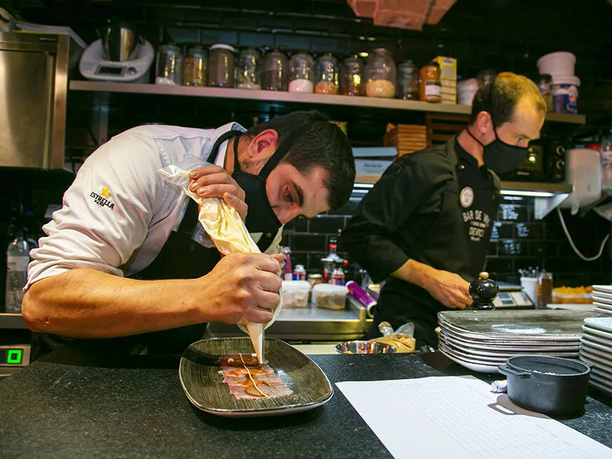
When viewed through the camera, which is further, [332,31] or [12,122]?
[332,31]

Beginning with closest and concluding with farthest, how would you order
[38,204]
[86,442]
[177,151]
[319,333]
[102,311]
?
1. [86,442]
2. [102,311]
3. [177,151]
4. [319,333]
5. [38,204]

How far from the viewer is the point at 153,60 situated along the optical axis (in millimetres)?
2750

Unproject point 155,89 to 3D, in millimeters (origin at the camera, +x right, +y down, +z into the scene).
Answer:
(-805, -747, 2597)

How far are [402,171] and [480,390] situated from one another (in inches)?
51.3

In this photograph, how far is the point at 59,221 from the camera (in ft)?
3.57

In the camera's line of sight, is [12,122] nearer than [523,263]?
Yes

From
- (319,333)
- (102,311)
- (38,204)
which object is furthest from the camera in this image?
(38,204)

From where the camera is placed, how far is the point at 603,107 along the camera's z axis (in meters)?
3.47

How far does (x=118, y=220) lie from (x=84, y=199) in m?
0.08

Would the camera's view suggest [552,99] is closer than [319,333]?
No

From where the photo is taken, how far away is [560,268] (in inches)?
135

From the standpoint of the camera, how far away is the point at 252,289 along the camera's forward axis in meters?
0.94

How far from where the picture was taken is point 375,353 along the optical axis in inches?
48.5

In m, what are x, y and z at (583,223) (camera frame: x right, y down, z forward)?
(1.99, -0.04, 3.44)

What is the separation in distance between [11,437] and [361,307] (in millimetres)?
2025

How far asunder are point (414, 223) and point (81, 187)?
1.45m

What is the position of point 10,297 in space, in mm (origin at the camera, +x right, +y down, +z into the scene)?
(-1477, 341, 2445)

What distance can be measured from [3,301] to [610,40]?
4.22 m

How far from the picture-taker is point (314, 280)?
301 cm

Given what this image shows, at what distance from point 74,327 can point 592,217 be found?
3.51 meters

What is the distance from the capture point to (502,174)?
299 cm

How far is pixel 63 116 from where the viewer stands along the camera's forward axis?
2567 millimetres
